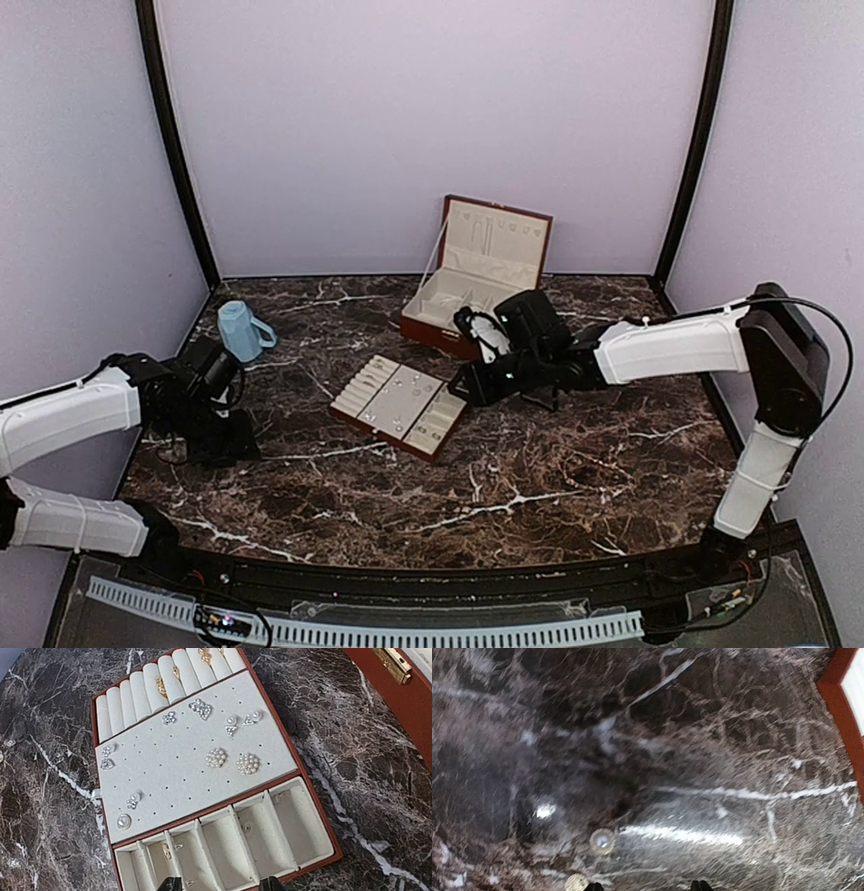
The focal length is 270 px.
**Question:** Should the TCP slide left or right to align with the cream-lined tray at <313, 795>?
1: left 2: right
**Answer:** 2

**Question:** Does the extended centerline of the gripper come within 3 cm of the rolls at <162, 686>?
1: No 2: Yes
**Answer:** 1

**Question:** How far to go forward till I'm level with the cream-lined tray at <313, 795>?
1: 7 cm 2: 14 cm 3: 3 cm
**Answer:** 1

